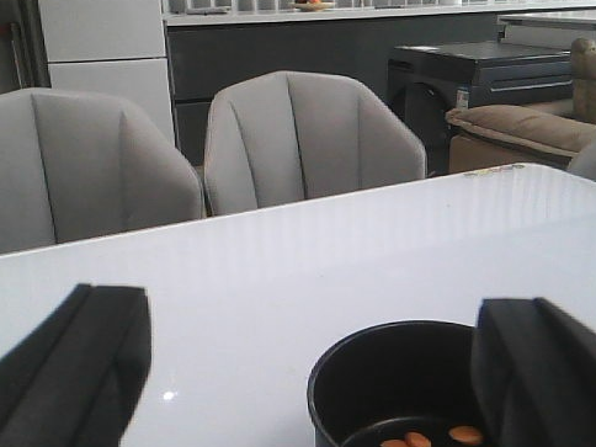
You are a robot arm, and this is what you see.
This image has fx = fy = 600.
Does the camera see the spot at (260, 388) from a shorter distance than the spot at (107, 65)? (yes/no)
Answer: yes
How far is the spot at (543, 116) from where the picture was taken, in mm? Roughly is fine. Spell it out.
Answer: one thousand seven hundred fifty-nine millimetres
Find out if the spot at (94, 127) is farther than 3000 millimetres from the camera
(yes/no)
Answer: no
